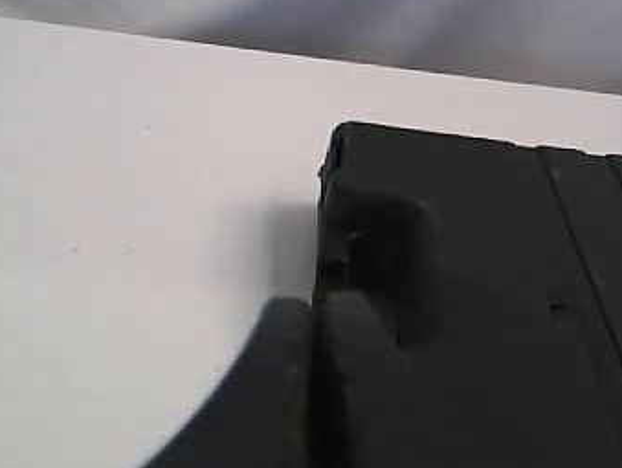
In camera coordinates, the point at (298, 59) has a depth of 70 cm.
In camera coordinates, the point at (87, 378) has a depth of 39 cm.
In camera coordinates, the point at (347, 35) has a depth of 88 cm.
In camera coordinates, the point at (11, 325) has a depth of 41 cm.
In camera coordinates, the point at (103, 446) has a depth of 36 cm.
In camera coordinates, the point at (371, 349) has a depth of 10 cm.
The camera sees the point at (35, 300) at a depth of 43 cm.
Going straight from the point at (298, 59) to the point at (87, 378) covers 37 cm.
